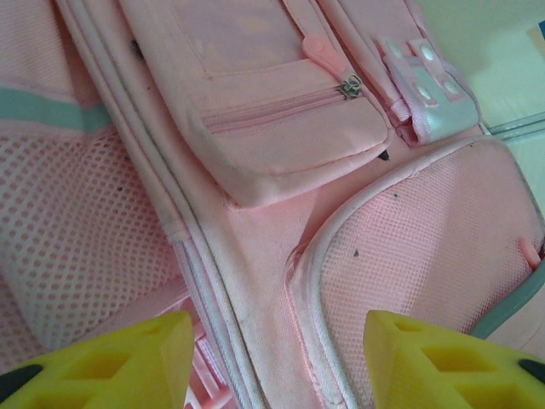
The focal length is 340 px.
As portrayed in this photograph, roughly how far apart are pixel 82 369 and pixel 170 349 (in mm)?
18

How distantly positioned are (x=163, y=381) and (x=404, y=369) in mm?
51

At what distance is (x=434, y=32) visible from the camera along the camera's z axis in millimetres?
510

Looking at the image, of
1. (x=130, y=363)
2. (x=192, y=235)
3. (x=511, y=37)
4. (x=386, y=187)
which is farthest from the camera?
(x=511, y=37)

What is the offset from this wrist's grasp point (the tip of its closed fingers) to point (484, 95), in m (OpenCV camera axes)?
(0.404, -0.244, 0.543)

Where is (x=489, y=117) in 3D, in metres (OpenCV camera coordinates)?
(0.456, -0.183, 0.698)

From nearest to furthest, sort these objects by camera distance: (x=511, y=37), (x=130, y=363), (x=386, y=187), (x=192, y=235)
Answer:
1. (x=130, y=363)
2. (x=192, y=235)
3. (x=386, y=187)
4. (x=511, y=37)

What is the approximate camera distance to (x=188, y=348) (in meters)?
0.090

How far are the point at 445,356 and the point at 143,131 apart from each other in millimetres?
107

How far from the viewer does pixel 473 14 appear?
1.561ft

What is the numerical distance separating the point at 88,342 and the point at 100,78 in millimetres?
85

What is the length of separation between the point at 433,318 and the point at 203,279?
11.9 centimetres

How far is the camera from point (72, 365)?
0.065 meters

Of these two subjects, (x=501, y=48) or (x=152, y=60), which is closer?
(x=152, y=60)

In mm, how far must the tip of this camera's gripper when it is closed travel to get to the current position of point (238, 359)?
27

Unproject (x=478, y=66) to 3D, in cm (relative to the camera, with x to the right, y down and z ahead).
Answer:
(35.2, -23.7, 56.9)

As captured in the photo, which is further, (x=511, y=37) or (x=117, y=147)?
(x=511, y=37)

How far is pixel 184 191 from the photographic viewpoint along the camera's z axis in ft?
0.364

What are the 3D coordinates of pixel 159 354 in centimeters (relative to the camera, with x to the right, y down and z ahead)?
(-2.4, 3.2, 7.1)

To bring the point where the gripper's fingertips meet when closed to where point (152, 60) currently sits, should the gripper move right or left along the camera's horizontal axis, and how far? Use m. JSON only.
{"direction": "left", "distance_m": 0.045}

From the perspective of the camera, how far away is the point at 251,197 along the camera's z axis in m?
0.118

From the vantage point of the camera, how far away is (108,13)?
118mm

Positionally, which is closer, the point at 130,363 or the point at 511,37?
the point at 130,363

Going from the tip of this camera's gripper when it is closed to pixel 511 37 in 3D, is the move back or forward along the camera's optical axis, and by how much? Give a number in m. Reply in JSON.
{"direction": "forward", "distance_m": 0.416}

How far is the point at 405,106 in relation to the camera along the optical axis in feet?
0.640

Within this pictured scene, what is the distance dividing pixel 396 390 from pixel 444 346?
14 mm

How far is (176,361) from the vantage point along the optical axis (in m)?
0.081
